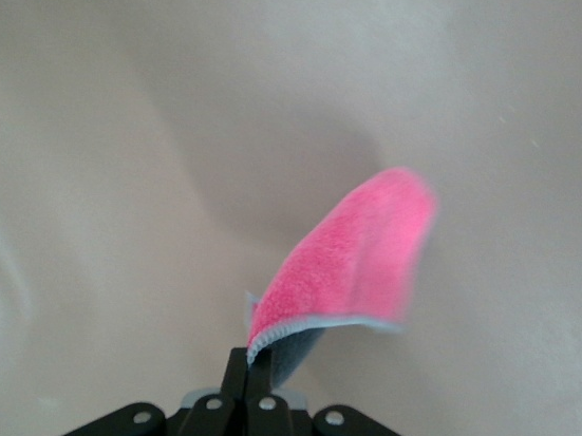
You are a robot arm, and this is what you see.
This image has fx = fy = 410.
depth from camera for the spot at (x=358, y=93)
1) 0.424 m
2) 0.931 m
1)
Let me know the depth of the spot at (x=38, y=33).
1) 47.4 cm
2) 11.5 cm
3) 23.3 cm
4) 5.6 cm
1)
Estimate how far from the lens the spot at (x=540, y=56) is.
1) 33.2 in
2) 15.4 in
2)
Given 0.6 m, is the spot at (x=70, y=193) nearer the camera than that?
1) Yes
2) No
1)
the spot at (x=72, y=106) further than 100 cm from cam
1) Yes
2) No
2)
